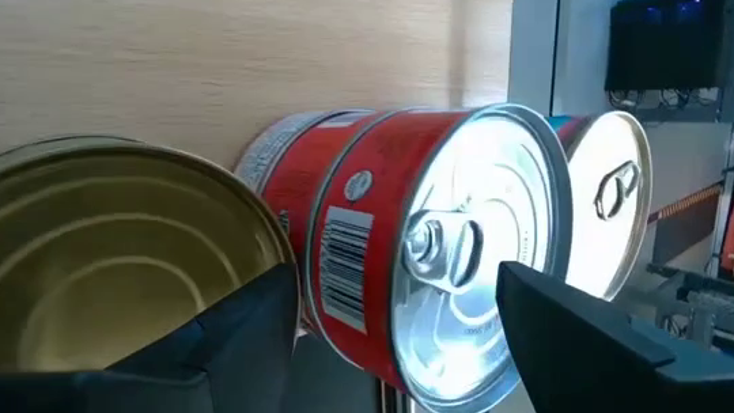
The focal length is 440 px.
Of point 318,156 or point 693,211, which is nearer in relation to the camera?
point 318,156

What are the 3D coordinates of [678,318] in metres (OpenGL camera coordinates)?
(1.972, -0.709, -2.782)

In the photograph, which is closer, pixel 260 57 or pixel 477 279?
pixel 477 279

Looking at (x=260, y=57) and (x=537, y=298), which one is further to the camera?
(x=260, y=57)

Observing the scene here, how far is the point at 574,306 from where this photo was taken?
0.08m

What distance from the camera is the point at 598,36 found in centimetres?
221.6

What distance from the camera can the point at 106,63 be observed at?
140 millimetres

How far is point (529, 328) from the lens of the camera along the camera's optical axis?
0.09 metres

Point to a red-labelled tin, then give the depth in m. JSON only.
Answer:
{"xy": [454, 265], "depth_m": 0.114}

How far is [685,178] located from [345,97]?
147.23 inches

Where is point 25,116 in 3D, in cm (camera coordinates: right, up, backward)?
(-10.3, 2.7, -12.9)

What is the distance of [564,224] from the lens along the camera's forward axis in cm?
14.4

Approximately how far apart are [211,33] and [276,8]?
29 mm

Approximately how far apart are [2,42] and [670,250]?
3830 millimetres

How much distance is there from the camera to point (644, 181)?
203 millimetres

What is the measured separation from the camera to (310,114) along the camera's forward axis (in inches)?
6.53

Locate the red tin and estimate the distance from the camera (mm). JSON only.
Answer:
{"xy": [435, 298], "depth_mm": 111}

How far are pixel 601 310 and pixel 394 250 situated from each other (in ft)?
0.14

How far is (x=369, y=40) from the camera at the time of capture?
199 mm
